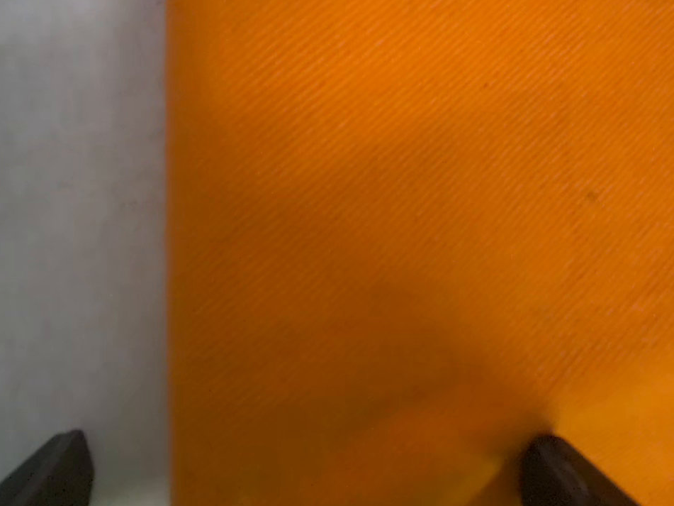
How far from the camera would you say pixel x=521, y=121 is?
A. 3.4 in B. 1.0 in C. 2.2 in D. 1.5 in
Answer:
A
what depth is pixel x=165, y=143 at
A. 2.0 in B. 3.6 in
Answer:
B
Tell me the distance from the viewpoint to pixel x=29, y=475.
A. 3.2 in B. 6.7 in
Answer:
A
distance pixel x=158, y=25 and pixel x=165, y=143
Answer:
0.9 in
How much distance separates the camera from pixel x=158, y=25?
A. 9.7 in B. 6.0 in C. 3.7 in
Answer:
C
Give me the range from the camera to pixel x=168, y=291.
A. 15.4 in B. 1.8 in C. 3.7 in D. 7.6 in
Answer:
C
